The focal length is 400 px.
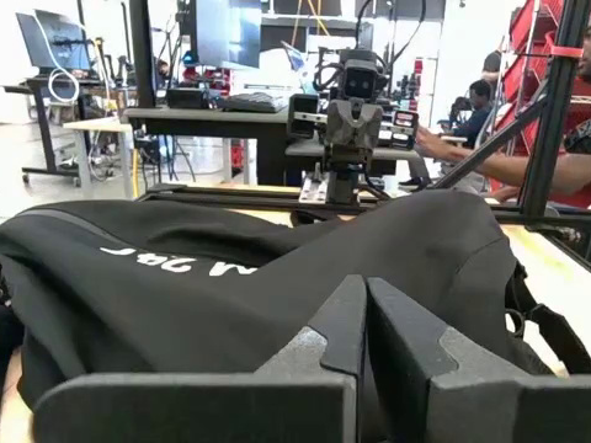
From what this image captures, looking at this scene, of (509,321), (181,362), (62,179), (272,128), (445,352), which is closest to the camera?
(445,352)

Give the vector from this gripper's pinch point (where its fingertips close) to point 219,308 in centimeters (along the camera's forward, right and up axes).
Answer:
(14.2, -6.6, -3.3)

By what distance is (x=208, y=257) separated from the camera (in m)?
0.370

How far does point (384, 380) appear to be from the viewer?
8.3 cm

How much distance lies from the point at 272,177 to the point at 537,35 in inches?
74.01

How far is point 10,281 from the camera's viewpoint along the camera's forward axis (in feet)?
1.046

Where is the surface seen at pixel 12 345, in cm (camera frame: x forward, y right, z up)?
(35.7, -23.9, -10.5)

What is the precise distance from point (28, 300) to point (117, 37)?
4.360m

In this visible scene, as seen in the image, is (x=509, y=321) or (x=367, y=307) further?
(x=509, y=321)

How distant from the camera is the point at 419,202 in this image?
1.020ft

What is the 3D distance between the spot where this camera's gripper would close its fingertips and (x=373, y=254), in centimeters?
16.7

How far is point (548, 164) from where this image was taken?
669 millimetres

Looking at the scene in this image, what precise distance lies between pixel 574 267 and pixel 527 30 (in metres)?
2.180

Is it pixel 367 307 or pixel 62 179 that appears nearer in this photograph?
pixel 367 307

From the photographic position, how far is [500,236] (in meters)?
0.279

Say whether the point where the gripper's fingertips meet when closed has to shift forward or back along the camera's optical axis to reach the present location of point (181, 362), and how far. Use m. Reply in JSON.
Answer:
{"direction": "forward", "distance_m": 0.123}

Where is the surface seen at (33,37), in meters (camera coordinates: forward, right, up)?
(3.665, -2.266, 1.603)

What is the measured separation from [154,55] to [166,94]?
101 mm

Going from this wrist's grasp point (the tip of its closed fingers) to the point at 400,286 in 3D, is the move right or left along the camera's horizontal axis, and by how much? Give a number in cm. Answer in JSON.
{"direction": "right", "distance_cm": 4.8}

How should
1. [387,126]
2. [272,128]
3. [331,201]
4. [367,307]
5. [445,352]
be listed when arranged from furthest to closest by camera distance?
[272,128]
[331,201]
[387,126]
[367,307]
[445,352]

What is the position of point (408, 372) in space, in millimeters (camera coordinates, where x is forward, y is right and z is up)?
(67, 20, -26)

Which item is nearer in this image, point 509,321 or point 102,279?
point 102,279

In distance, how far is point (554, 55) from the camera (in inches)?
24.53

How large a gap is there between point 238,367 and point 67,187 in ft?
12.521

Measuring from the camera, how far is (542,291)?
47.6 centimetres

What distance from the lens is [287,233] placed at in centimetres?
38.2

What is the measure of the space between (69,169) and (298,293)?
156.95 inches
